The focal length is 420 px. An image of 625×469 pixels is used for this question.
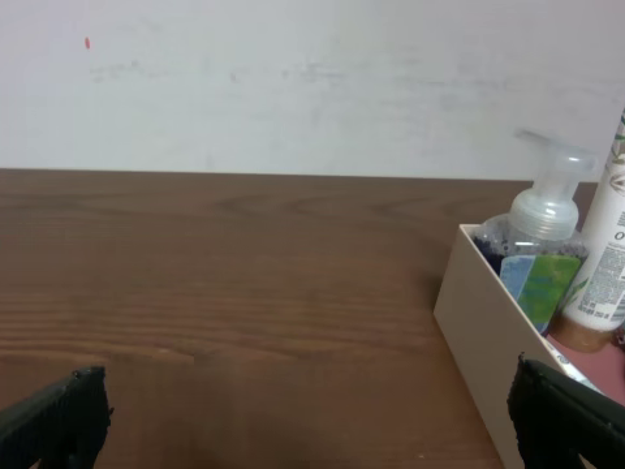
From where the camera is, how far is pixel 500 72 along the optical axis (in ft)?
1.889

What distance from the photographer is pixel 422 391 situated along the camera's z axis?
0.998 ft

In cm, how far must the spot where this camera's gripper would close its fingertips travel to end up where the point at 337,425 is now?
20.3

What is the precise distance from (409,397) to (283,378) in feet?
0.296

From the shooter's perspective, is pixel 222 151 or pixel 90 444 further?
pixel 222 151

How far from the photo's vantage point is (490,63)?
568 millimetres

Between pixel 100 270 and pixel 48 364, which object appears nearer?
pixel 48 364

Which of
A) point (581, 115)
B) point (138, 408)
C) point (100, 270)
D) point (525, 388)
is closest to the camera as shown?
point (525, 388)

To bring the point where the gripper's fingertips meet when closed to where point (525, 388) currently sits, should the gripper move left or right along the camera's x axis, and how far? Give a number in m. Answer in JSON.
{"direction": "right", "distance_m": 0.044}

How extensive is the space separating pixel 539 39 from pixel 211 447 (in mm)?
609

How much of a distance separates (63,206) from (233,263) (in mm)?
237

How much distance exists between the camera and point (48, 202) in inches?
19.59

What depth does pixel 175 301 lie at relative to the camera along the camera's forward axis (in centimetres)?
36.5

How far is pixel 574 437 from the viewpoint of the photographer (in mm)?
67

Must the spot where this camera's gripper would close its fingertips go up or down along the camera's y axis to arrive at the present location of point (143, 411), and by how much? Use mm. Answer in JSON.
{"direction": "down", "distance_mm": 81}

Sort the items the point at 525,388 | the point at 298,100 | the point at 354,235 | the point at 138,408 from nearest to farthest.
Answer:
1. the point at 525,388
2. the point at 138,408
3. the point at 354,235
4. the point at 298,100

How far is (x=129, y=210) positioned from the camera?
1.622 feet

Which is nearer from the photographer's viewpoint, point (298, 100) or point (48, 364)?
point (48, 364)

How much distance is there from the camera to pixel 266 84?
21.72 inches

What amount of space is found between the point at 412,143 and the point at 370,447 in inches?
17.89

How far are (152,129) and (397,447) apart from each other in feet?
1.604

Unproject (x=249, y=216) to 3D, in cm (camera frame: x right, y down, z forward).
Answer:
(-7.6, -2.1, 50.4)

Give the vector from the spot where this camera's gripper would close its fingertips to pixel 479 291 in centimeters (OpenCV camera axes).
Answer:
(11.9, 0.5, 19.9)

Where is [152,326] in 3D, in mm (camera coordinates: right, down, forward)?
(-129, 74, 336)

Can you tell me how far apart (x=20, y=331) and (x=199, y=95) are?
1.163ft

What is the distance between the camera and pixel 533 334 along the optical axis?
0.761 feet

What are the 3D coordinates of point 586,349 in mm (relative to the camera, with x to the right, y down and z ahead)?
(224, 94, 348)
